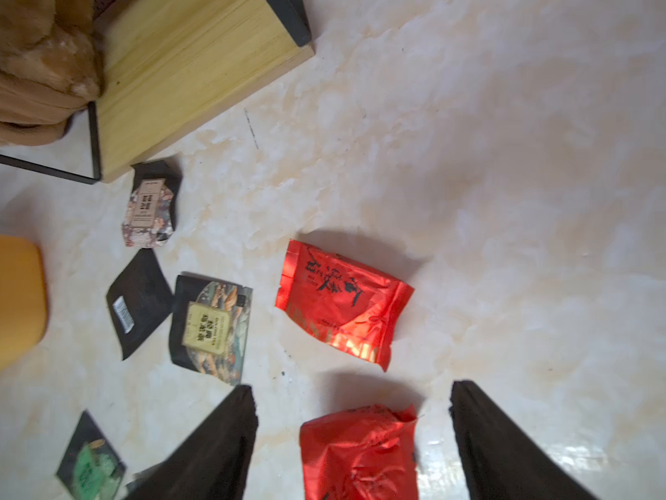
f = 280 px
Query: depth of the crumpled red bag at pixel (359,449)
In centimetres, please. Roughly is fine. Don't use digits.
Result: Seventeen centimetres.
Query: Depth to pixel (43,322), please. In centimetres, please. Roughly is fine. Don't use digits.
Result: Thirty-eight centimetres.
Query: Which one is less deep in the scene, pixel (598,108) or pixel (241,406)?
Result: Pixel (241,406).
Query: Depth to pixel (252,215), please. In centimetres, please. Roughly is fine. Don't use digits.
Result: Twenty-six centimetres.
Query: Tell me the distance from the camera to pixel (282,479). In centimetres, please. Roughly is fine. Don't use digits.
Result: Twenty-three centimetres.
